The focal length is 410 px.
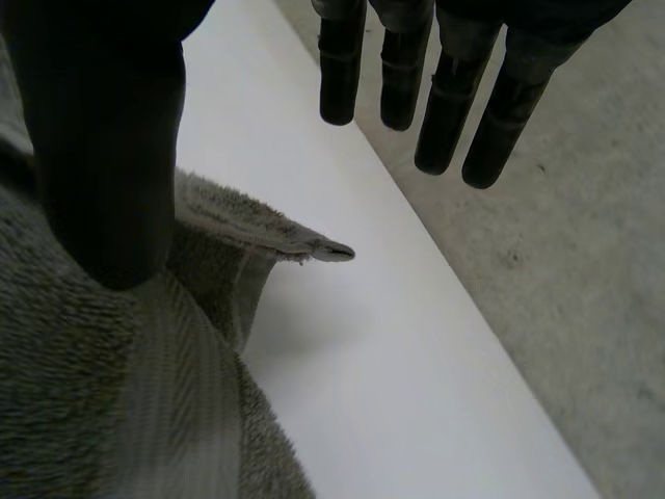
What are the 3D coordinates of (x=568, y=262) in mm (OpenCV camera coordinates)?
(292, 20, 495)

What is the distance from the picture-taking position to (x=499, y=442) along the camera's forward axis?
0.376 meters

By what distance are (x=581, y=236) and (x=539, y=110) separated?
0.544 ft

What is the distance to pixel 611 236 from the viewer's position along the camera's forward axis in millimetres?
471

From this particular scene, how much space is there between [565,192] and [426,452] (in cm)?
36.2

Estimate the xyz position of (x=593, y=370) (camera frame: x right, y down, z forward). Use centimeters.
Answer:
(31.3, 14.7, 48.0)

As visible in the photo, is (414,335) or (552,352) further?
(552,352)

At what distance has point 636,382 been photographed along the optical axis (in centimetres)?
45.7

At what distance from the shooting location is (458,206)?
0.571m

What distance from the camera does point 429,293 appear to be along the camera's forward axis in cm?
45.5

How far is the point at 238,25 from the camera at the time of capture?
0.568 m

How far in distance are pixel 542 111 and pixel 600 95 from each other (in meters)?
0.061

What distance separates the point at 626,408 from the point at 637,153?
0.290 metres

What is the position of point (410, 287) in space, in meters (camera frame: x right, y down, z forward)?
(0.086, 0.043, 0.429)

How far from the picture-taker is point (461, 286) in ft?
1.794

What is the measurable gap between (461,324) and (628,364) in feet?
0.635

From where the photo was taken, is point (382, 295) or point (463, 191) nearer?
point (382, 295)

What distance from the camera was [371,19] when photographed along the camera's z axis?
649 mm

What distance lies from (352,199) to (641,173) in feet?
1.069

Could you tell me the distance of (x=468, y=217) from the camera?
0.563 meters
